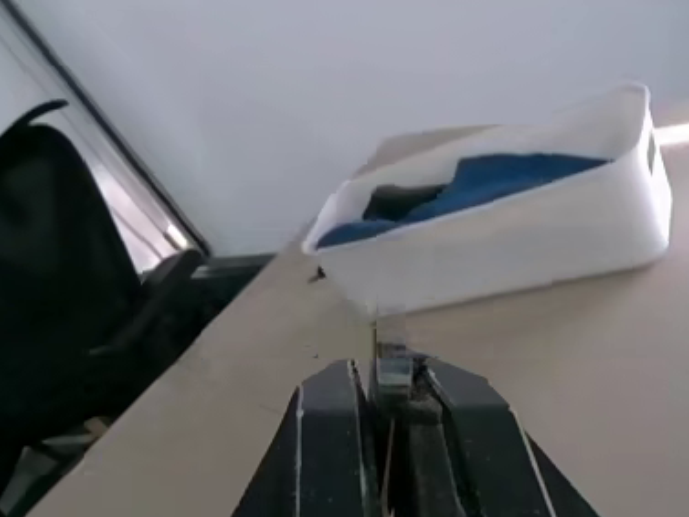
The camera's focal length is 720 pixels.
**Question:** Give me the depth of the point at [660, 223]. Answer in cm. Digits only.
**Answer:** 47

**Question:** how much deeper in the frame is the point at [547, 300] than the point at [331, 499]
Answer in cm. Digits only.
**Answer:** 44

**Question:** Which one is more in the foreground, the point at [461, 326] or the point at [209, 368]?
**Answer:** point at [461, 326]

**Question:** Can you see whether the point at [474, 459] or the point at [439, 291] is farther from the camera?
**Answer:** point at [439, 291]

